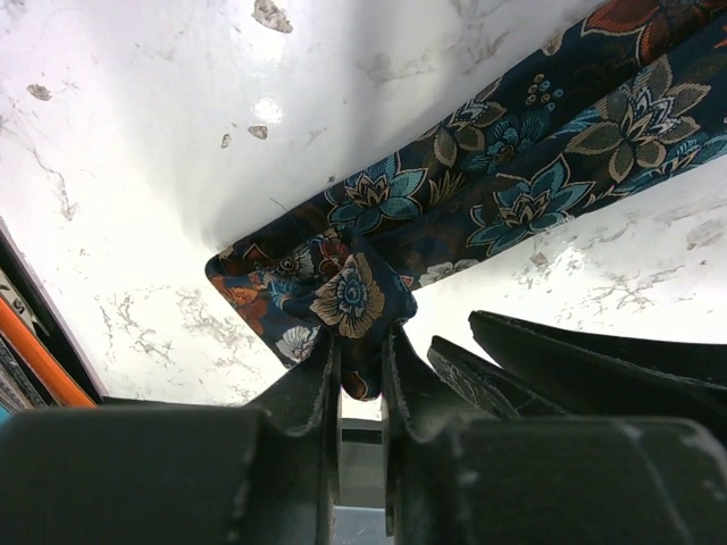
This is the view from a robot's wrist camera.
| the spot at (476, 31) depth value | 116 mm |
| the spot at (386, 57) depth from viewpoint | 121 mm |
| Distance (the spot at (410, 95), the spot at (244, 346)) | 147 mm |
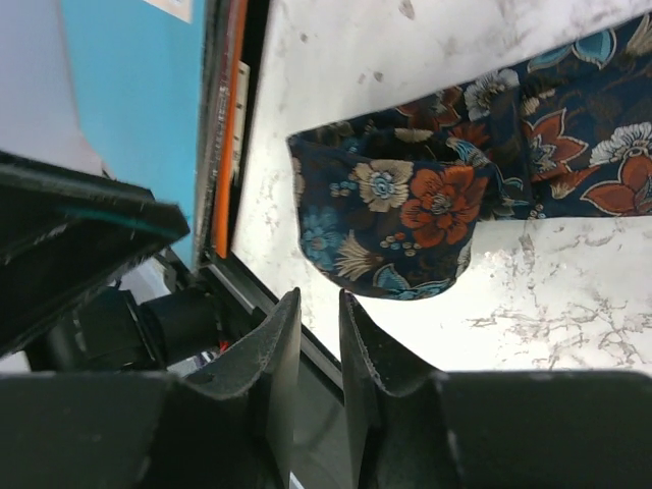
| the spot at (40, 64) depth value | 452 mm |
| the spot at (538, 21) depth from viewpoint | 155 mm |
| Distance (the spot at (356, 115), the spot at (45, 311)) | 176 mm |
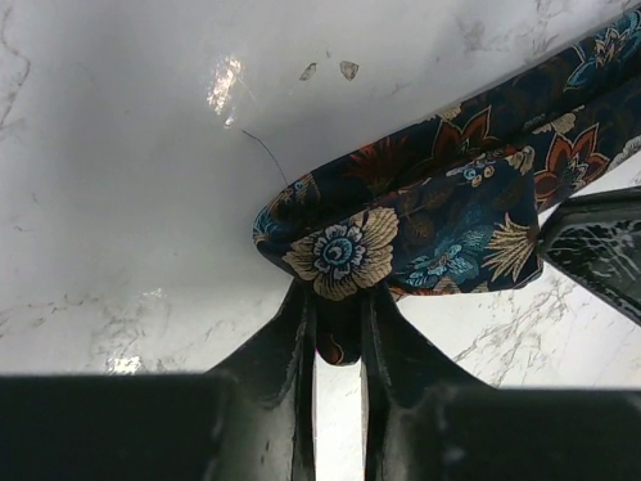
| the spot at (546, 247) depth value | 117 mm |
| the spot at (371, 30) depth from viewpoint | 128 mm |
| Distance (the spot at (438, 41), the spot at (319, 215)) | 60 mm |
